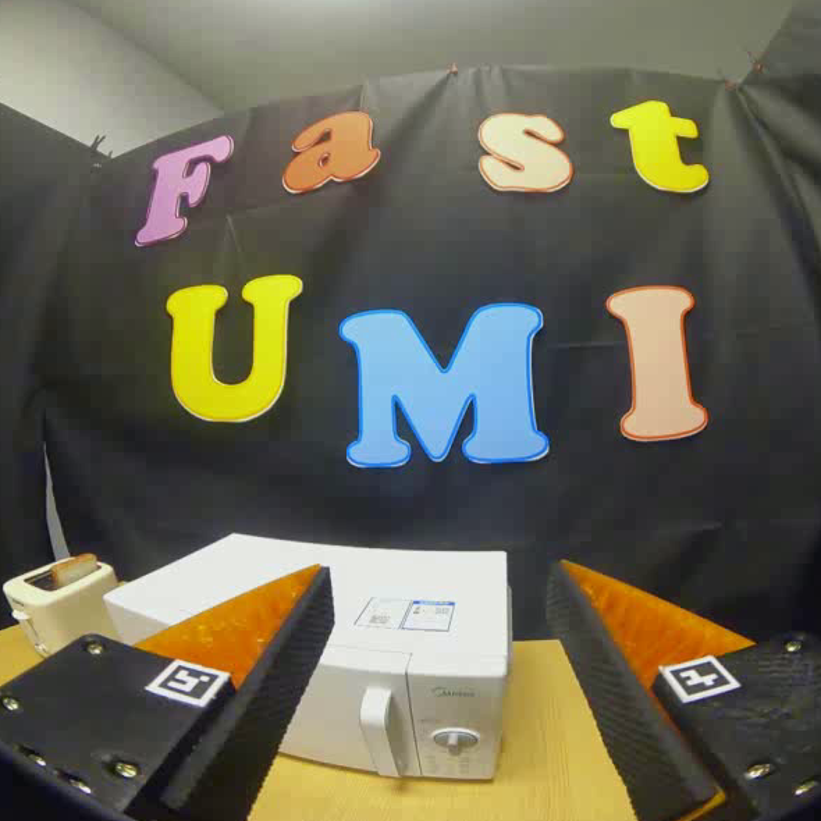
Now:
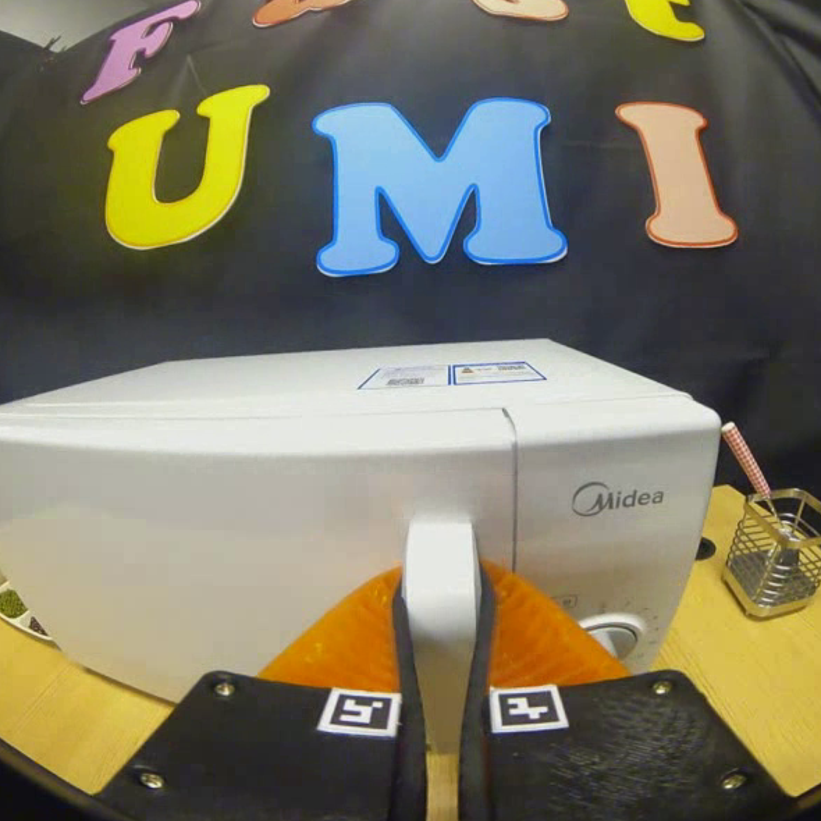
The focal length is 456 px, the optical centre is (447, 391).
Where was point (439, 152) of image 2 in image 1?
[444, 363]
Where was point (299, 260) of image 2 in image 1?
[334, 451]
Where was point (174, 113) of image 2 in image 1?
[222, 290]
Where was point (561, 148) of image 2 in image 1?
[551, 351]
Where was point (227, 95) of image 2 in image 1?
[266, 282]
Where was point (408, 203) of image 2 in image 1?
[418, 410]
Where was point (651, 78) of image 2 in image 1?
[647, 248]
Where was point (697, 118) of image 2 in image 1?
[685, 299]
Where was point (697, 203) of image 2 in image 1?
[672, 395]
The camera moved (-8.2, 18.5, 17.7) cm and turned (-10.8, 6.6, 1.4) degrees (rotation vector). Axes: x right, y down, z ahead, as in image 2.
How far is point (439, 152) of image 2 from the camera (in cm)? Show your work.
In image 1: (444, 363)
Lens distortion: too large to triangulate
Depth by eye ≈ 56.1 cm
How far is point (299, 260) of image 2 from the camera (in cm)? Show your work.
In image 1: (334, 451)
Lens distortion: too large to triangulate
Depth by eye ≈ 58.6 cm
